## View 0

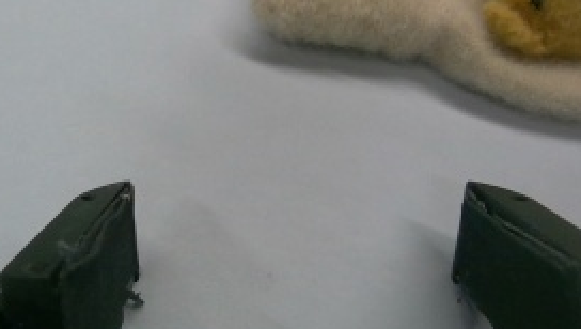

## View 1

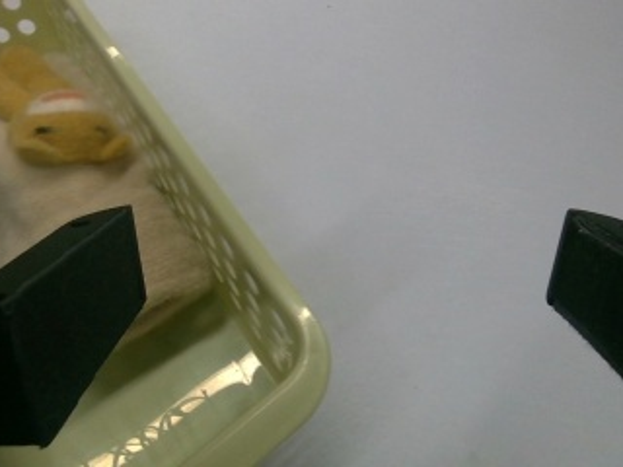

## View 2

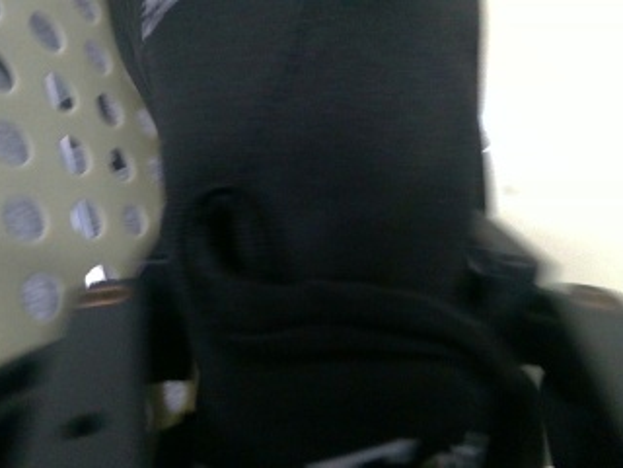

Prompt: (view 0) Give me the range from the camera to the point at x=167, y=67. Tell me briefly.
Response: Roughly 137mm.

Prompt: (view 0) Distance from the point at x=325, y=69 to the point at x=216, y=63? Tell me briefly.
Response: Roughly 32mm.

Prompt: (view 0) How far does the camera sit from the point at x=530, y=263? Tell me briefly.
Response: Approximately 71mm.

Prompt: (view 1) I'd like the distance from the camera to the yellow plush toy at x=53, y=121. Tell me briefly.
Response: Its depth is about 168mm.

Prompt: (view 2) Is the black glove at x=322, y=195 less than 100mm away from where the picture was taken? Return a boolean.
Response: true

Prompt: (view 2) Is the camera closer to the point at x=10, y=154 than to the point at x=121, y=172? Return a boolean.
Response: true

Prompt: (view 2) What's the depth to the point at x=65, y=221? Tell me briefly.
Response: About 92mm.

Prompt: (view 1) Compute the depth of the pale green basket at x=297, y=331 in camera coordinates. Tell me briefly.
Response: Somewhere near 112mm.

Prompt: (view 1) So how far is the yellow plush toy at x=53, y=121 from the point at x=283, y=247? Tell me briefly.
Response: 112mm or so.

